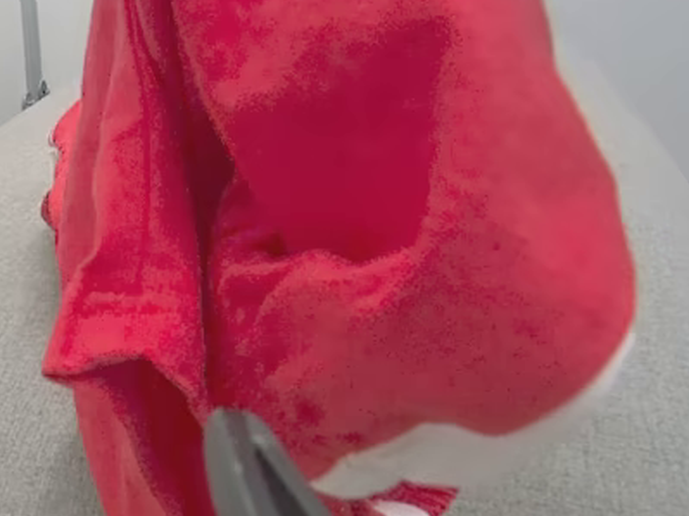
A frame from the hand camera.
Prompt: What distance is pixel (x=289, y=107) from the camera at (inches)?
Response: 5.6 inches

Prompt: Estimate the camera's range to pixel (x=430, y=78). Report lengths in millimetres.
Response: 137 millimetres

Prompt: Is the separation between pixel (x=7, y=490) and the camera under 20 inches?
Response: yes

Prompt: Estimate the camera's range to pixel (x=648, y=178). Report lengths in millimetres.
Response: 575 millimetres

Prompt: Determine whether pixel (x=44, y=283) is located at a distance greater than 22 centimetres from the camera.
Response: yes

